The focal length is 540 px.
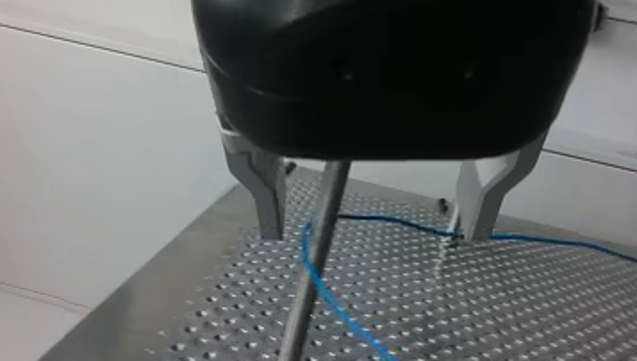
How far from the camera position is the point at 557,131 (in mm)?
1258

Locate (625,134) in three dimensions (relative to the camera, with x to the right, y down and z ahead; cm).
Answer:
(71.6, -10.6, 125.4)

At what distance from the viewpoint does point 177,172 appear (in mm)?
1290

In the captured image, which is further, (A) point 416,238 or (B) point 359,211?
(B) point 359,211

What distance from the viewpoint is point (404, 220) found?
24.30 inches

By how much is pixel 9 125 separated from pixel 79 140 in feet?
0.580

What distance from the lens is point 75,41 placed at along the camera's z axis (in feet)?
4.064

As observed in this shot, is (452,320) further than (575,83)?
No

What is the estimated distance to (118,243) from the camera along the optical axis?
1.376 metres

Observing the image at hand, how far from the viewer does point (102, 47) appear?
1233 millimetres

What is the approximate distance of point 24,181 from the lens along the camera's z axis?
1.360 metres

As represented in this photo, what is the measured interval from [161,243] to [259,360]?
1.085 m

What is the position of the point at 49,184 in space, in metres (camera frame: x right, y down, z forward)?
(-0.659, 0.012, 1.353)

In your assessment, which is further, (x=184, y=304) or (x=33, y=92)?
(x=33, y=92)

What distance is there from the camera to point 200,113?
1231mm

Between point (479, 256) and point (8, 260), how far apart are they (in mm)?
1313

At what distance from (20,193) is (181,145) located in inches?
17.69
